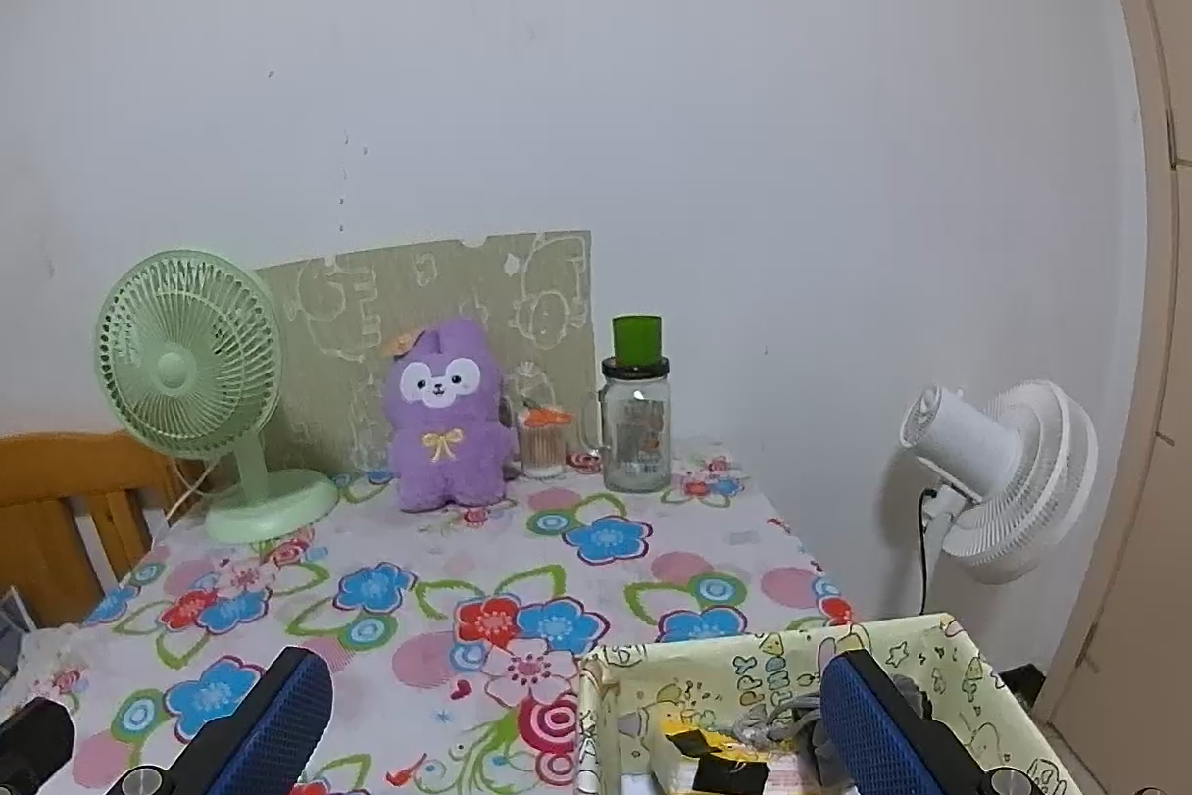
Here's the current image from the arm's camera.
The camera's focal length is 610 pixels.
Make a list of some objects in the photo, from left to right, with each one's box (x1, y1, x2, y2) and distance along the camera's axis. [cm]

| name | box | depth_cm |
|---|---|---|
| green desk fan | [95, 250, 338, 544] | 46.9 |
| purple plush toy | [383, 318, 517, 512] | 62.9 |
| glass jar | [599, 357, 672, 493] | 62.0 |
| white fan | [900, 381, 1098, 609] | 61.4 |

